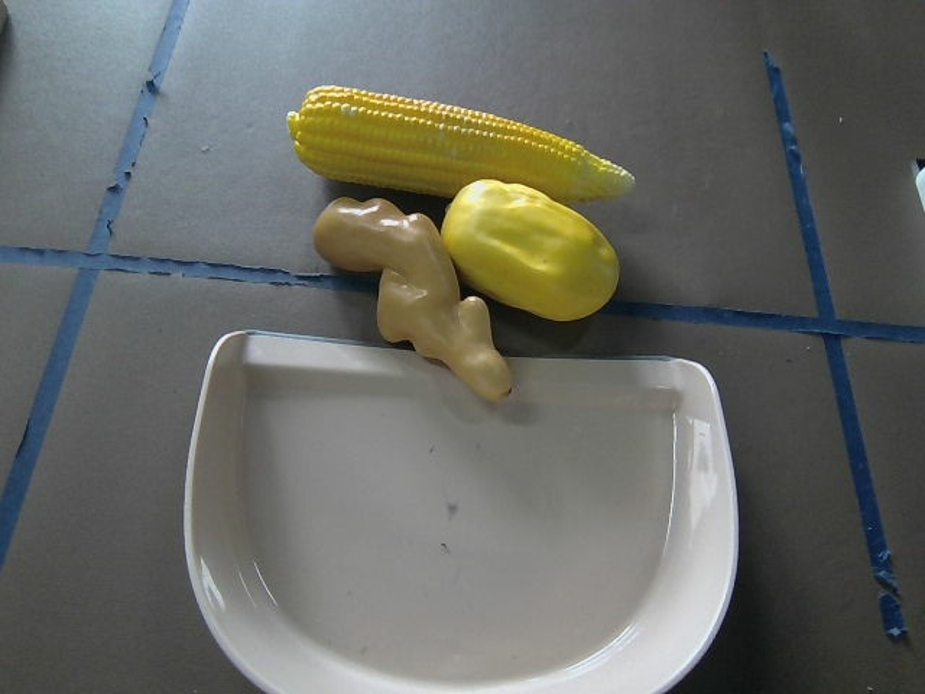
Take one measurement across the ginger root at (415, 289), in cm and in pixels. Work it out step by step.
True size ≈ 13.0 cm
Endpoints: (345, 198), (500, 400)
Apparent size = sqrt((500 - 345)^2 + (400 - 198)^2) = 255 px
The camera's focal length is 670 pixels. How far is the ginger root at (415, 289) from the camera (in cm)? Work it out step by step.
Depth = focal length * true size / apparent size = 670 * 13.0 / 255 = 34.2 cm
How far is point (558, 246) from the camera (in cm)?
31.7
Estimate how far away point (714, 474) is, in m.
0.30
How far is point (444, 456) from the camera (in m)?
0.32
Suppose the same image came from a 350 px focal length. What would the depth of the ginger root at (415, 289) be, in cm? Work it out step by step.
Depth = focal length * true size / apparent size = 350 * 13.0 / 255 = 17.8 cm
